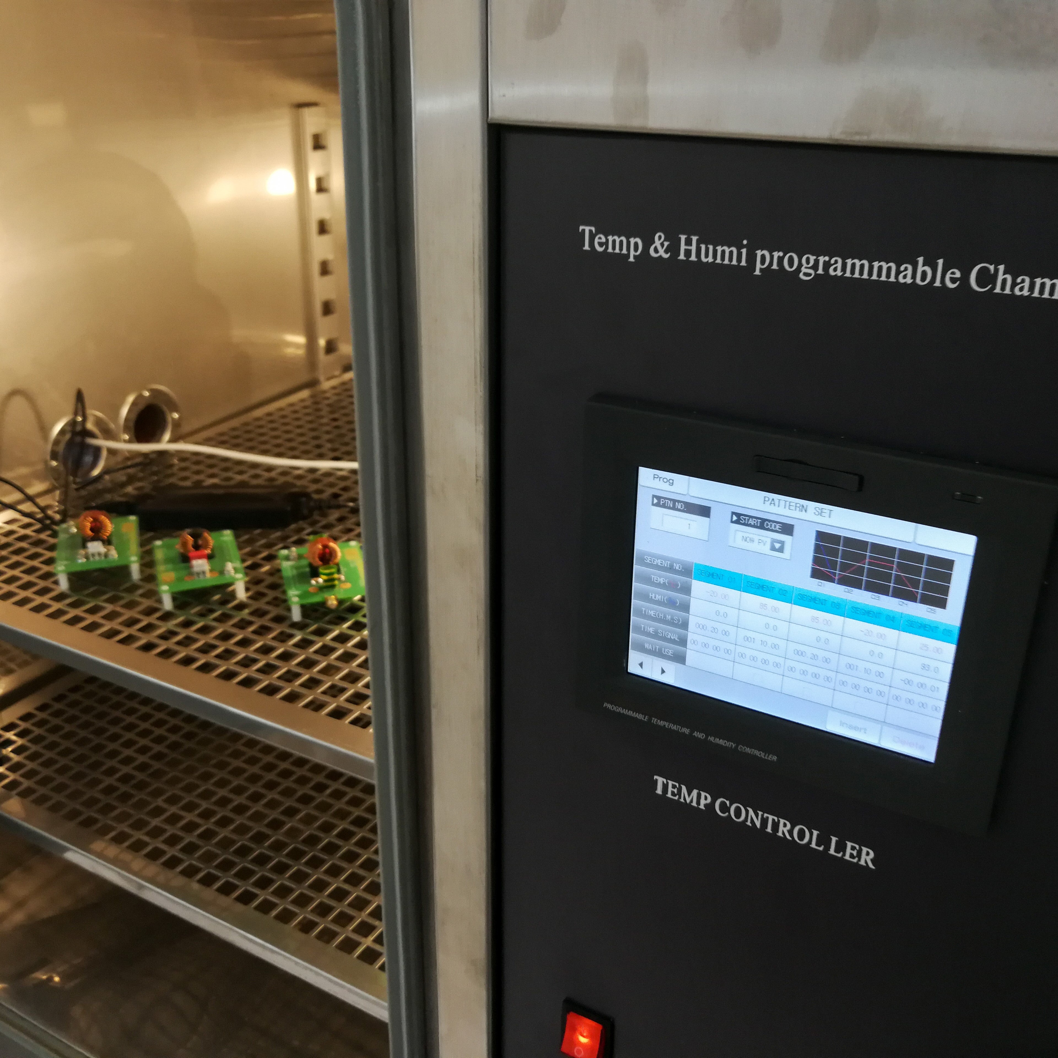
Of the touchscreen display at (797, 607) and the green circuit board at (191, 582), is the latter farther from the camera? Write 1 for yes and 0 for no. 1
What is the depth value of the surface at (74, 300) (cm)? 118.3 cm
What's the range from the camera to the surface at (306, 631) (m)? 1.068 m
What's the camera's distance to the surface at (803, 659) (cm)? 79.5 cm
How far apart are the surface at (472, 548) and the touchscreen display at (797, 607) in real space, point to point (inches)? 6.7 in
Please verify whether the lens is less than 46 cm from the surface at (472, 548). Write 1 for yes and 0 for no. 0
